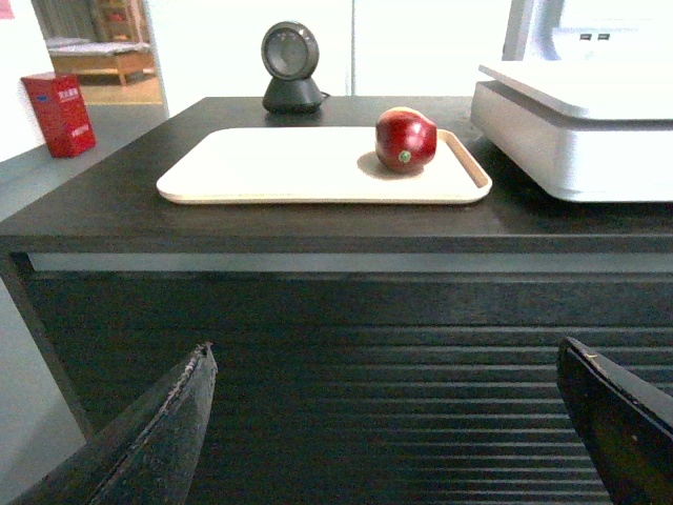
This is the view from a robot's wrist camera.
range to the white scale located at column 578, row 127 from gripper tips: 292 mm.
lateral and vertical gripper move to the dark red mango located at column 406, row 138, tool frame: Right 49 mm, down 34 mm.
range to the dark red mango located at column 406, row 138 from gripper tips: 335 mm.
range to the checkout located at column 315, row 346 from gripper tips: 271 mm.
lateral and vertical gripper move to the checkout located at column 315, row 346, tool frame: Left 34 mm, down 178 mm.
